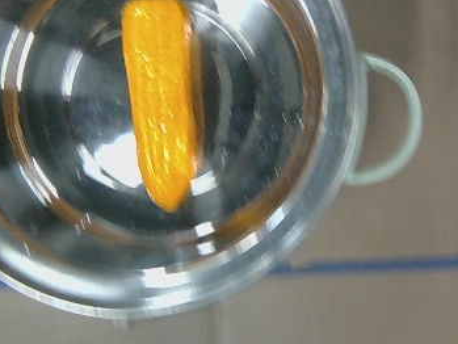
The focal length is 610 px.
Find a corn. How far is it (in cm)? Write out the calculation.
Position in the image: (155, 17)
Edge pixels: (130, 100), (192, 97)
Span in the image = sqrt((192 - 130)**2 + (100 - 97)**2) = 62 px
Real span ~ 3.6 cm
Distance from the camera = focal length * real span / span in the image = 610 * 3.6 / 62 = 35.4 cm
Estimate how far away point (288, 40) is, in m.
0.375
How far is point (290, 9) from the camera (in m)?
0.340
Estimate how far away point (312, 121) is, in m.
0.340
